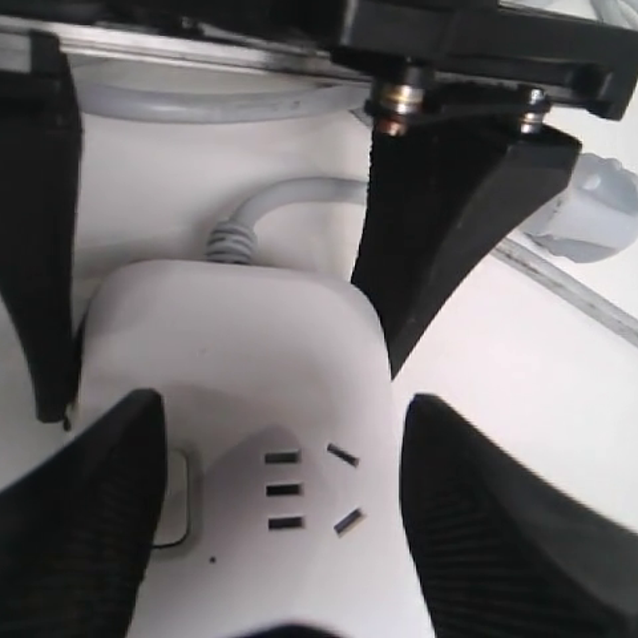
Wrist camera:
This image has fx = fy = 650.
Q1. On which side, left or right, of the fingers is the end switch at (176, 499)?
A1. left

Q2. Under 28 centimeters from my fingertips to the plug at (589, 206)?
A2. yes

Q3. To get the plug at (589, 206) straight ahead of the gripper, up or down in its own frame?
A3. up

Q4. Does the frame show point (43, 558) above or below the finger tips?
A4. below

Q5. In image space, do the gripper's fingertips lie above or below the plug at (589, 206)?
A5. below

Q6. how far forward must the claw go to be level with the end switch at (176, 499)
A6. 0.6 centimeters

